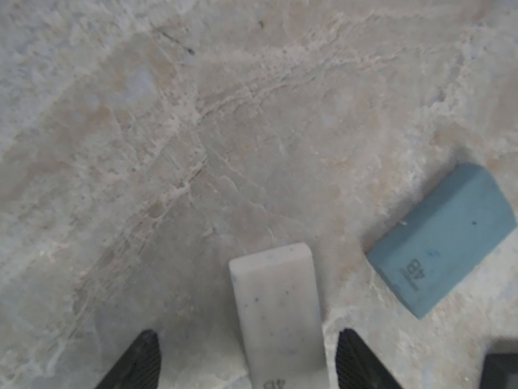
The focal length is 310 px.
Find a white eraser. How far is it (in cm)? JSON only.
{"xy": [273, 277], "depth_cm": 8.9}
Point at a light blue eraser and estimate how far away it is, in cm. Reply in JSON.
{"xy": [433, 248], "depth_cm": 9.5}
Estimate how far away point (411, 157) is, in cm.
10.0
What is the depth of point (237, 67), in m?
0.088
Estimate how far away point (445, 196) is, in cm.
9.6
